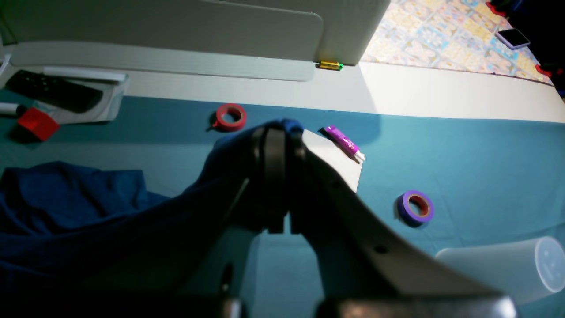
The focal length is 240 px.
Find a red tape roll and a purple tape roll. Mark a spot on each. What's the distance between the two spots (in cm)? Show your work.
Red tape roll: pixel (230, 115), depth: about 41.2 cm
Purple tape roll: pixel (415, 207), depth: about 37.9 cm
Offset in the image plane: about 33.2 cm
Depth offset = 41.2 - 37.9 = 3.3 cm
Total distance = sqrt(offset in the image plane^2 + depth offset^2) = sqrt(33.2^2 + 3.3^2) = 33.4 cm
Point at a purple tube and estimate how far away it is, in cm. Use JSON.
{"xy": [344, 142], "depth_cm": 41.9}
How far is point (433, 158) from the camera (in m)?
0.45
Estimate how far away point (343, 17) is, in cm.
44.9
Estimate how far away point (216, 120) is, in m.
0.40
